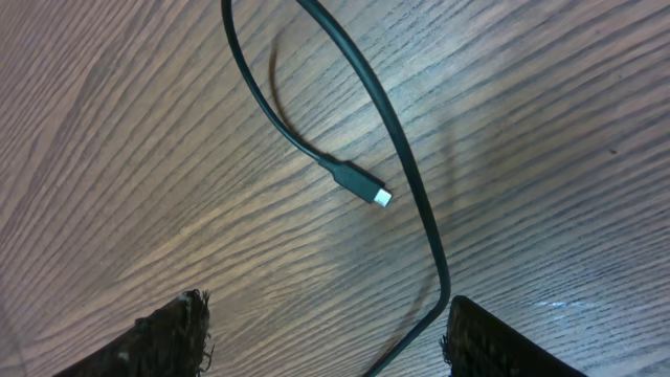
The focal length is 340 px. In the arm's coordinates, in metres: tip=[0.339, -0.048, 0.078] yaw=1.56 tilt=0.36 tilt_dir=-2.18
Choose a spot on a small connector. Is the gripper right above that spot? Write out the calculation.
Small connector: pixel (352, 177)
Going straight down, the gripper lands at: (383, 218)
Offset right in the image: about -0.016 m
Offset up in the image: about 0.021 m
Image right, in the arm's axes = (cos(yaw), sin(yaw)) = (cos(1.56), sin(1.56)) = (0.011, 1.000)
Image up, in the arm's axes = (-sin(yaw), cos(yaw)) = (-1.000, 0.011)
Move = offset right * image right + offset up * image up = -0.016 * (0.011, 1.000) + 0.021 * (-1.000, 0.011) = (-0.021, -0.016) m
New position = tip + move = (0.339, -0.048) + (-0.021, -0.016) = (0.318, -0.064) m
Length of the move = sqrt((-0.021)^2 + (-0.016)^2) = 0.026 m
Lined up (within 0.02 m)? 0.026 >= 0.02, so no
